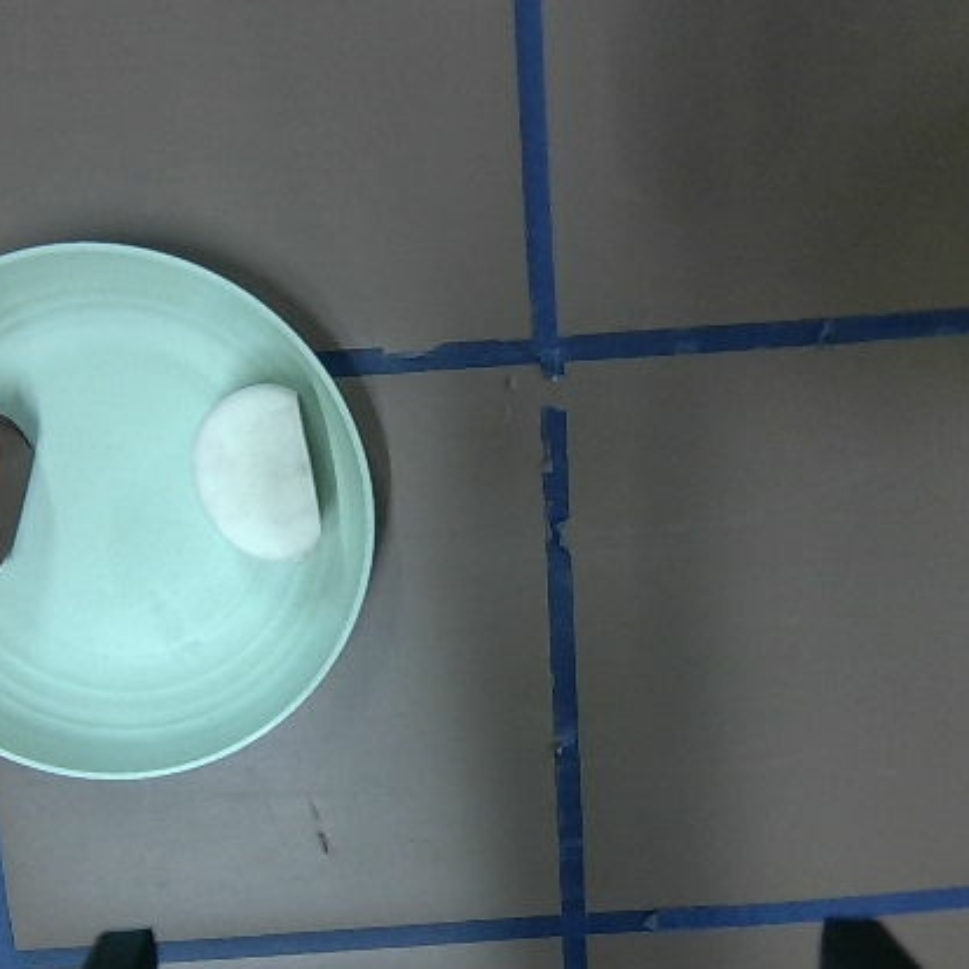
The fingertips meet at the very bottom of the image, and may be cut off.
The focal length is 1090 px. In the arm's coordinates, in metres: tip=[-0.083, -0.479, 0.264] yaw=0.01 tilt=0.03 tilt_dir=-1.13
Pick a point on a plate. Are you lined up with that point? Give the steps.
Plate: at (127, 649)
Going straight down, the gripper lands at: (423, 610)
Offset right in the picture ≈ -0.118 m
Offset up in the picture ≈ -0.012 m
Picture right, in the arm's axes = (cos(yaw), sin(yaw)) = (cos(0.01), sin(0.01)) = (1.000, 0.010)
Picture up, in the arm's axes = (-sin(yaw), cos(yaw)) = (-0.010, 1.000)
Move = offset right · picture right + offset up · picture up = -0.118 · (1.000, 0.010) + (-0.012) · (-0.010, 1.000) = (-0.118, -0.013) m
New position = tip + move = (-0.083, -0.479) + (-0.118, -0.013) = (-0.201, -0.492) m
Distance to move = √((-0.118)² + (-0.013)²) = 0.119 m
Lined up (within 0.02 m)? 0.119 ≥ 0.02, so no
